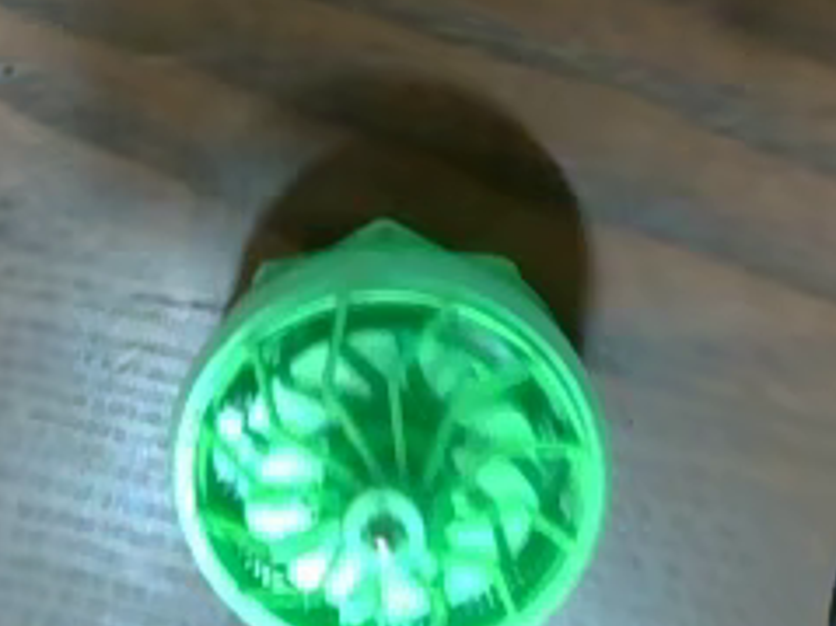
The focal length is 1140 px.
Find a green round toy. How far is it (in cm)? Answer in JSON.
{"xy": [393, 431], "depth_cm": 12.8}
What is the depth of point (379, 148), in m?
0.149
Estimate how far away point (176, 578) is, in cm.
16.4
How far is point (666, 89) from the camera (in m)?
0.144
